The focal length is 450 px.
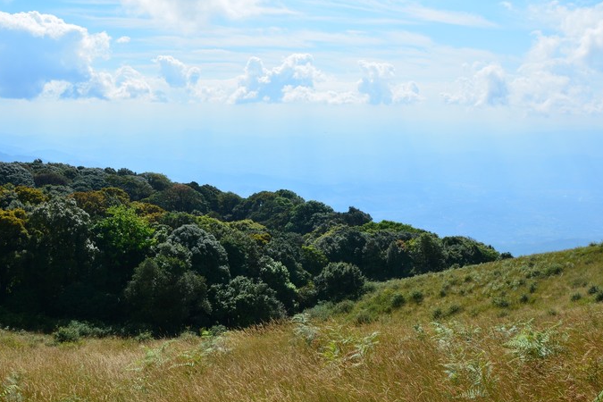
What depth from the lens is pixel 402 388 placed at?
425cm

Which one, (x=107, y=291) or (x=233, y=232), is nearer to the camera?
(x=107, y=291)

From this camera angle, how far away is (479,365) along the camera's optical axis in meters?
4.34

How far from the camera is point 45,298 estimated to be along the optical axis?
2743cm

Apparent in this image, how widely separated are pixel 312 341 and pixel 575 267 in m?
19.9

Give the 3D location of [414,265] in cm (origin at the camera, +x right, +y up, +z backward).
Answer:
(1115, -644, -4468)

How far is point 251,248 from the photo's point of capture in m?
37.5

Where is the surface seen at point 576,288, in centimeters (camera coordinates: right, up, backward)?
(1161, -368, -1919)

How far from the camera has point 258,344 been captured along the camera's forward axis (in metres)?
7.79

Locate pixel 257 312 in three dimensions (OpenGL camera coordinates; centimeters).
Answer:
(-275, -695, -2785)

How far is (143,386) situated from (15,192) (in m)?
46.9

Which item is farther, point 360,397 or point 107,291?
point 107,291

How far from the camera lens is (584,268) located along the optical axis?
2146cm

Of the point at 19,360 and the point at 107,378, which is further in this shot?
the point at 19,360

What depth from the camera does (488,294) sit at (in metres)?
21.8

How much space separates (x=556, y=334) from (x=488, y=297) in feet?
57.2

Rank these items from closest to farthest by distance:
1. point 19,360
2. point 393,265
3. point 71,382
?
point 71,382
point 19,360
point 393,265

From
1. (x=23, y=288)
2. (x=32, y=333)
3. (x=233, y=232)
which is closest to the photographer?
(x=32, y=333)

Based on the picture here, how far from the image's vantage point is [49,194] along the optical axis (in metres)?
49.1

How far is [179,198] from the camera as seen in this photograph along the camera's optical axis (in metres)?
70.6

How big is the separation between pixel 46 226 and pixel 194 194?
4516 centimetres

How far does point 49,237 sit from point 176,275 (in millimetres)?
8858

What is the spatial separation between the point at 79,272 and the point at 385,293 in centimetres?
1949
